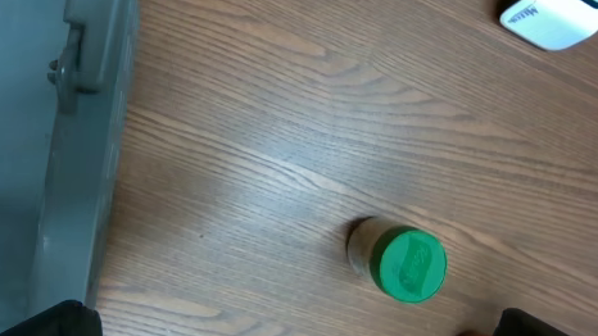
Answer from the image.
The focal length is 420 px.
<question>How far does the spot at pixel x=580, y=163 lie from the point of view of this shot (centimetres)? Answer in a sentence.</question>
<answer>From where the picture was taken, the spot at pixel x=580, y=163 is about 50.6 cm away.</answer>
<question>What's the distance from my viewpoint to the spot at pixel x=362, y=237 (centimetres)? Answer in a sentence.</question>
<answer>Along the camera's viewing axis, the spot at pixel x=362, y=237 is 40.8 cm out.</answer>
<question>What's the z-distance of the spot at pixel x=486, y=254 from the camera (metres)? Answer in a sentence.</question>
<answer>The spot at pixel x=486, y=254 sits 0.479 m from the camera.</answer>
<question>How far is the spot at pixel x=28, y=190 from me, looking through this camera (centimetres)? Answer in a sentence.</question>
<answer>From where the picture was taken, the spot at pixel x=28, y=190 is about 36.4 cm away.</answer>
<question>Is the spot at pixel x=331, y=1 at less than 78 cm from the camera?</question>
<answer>yes</answer>
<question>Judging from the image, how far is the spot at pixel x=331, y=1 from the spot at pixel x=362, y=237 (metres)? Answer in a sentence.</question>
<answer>Measured point to point, the spot at pixel x=331, y=1 and the spot at pixel x=362, y=237 are 0.241 m apart.</answer>
